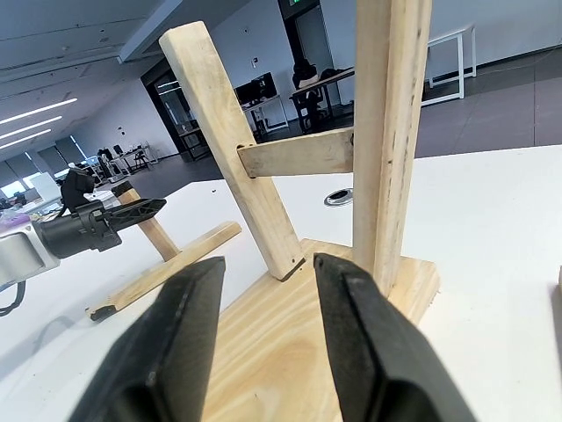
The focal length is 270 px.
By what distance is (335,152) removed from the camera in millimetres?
168

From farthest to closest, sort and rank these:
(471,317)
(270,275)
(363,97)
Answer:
(270,275) → (471,317) → (363,97)

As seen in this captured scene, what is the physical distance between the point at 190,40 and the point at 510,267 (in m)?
0.293

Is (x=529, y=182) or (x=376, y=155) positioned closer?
(x=376, y=155)

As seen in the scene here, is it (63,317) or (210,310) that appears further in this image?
(63,317)

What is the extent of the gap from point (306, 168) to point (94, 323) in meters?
0.356

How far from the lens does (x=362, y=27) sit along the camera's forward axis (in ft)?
0.382

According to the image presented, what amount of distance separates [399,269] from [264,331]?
11.9 centimetres

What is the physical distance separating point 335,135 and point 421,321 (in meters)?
0.148

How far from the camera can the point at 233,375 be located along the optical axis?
190 mm

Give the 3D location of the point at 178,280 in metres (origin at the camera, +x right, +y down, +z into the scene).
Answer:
(-0.028, 0.014, 0.075)

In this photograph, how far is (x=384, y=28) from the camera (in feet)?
0.365

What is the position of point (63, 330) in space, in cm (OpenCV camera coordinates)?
(-30.1, 14.0, 37.1)

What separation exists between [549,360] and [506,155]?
0.949 feet

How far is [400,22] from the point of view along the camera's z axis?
10.8cm

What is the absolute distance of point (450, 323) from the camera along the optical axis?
189mm

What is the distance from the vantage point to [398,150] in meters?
0.136

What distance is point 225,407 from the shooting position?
17.2 centimetres

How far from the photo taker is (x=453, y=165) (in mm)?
366

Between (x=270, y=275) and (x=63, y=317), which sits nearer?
(x=270, y=275)

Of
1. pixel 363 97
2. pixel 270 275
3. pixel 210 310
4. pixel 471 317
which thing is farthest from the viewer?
pixel 270 275

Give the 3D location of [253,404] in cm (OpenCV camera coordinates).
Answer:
(-1.6, 11.0, 16.7)

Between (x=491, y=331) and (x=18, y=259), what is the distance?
1.502 ft
